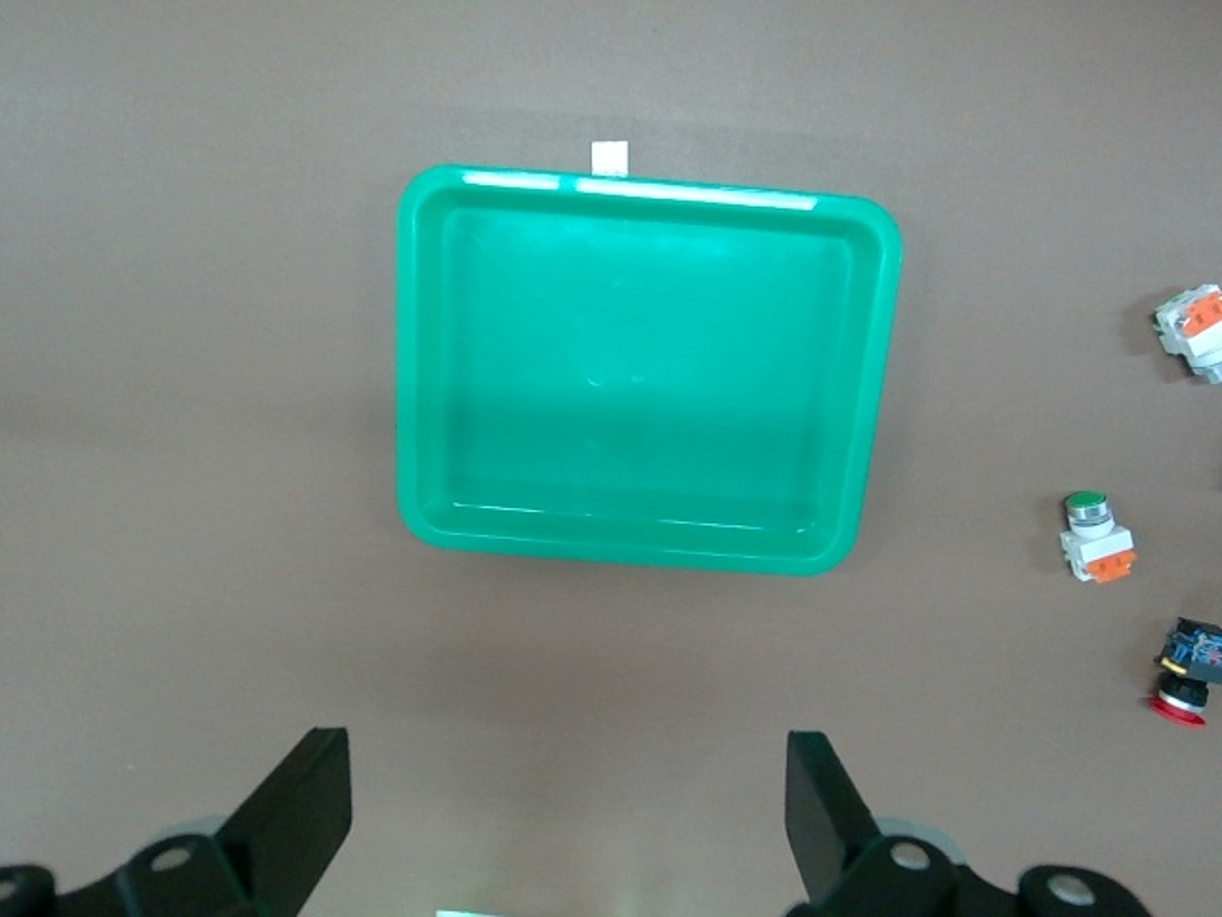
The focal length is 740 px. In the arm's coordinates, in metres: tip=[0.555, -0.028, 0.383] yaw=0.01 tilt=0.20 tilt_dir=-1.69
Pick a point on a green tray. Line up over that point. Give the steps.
Green tray: pixel (650, 186)
Spot straight below the gripper: (615, 400)
Gap right in the image ≈ 0.026 m
Gap up in the image ≈ 0.144 m
Image right, in the arm's axes = (cos(yaw), sin(yaw)) = (cos(0.01), sin(0.01)) = (1.000, 0.010)
Image up, in the arm's axes = (-sin(yaw), cos(yaw)) = (-0.010, 1.000)
Move = gap right · image right + gap up · image up = 0.026 · (1.000, 0.010) + 0.144 · (-0.010, 1.000) = (0.025, 0.144) m
Target = tip + move = (0.555, -0.028) + (0.025, 0.144) = (0.580, 0.116) m
Distance to move = √(0.025² + 0.144²) = 0.146 m
Lined up to begin with (within 0.02 m)? 0.146 ≥ 0.02, so no
